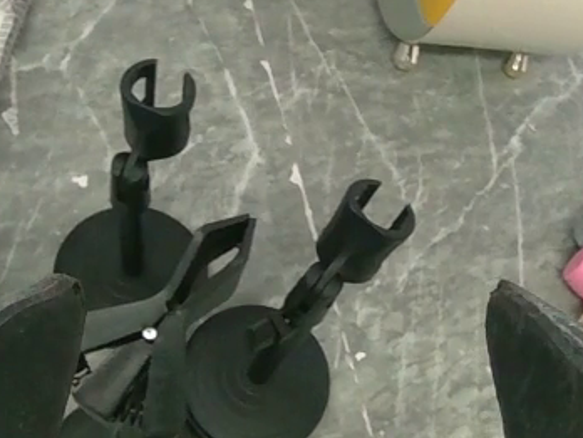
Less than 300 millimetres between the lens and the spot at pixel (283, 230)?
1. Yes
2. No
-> 2
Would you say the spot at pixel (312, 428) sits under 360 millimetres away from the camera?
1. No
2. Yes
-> 1
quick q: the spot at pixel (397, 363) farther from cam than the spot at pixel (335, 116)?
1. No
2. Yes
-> 1
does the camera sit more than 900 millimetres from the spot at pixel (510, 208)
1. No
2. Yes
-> 1
